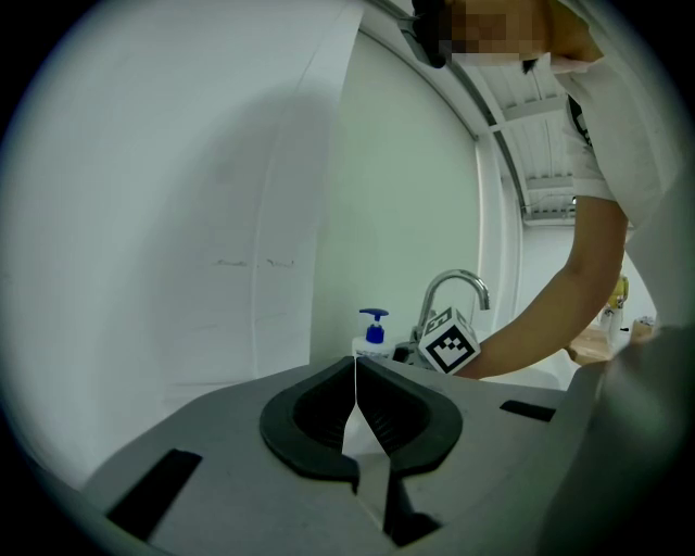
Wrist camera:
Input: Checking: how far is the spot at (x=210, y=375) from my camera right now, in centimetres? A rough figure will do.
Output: 19 cm.
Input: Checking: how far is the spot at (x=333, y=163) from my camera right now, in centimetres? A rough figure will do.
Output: 43 cm.
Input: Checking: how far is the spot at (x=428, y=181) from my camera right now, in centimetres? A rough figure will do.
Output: 69 cm.
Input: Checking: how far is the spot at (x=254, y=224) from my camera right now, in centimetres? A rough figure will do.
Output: 22 cm.
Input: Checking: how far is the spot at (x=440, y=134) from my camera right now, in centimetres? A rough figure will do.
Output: 78 cm.
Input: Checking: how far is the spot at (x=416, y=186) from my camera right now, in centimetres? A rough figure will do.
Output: 64 cm.
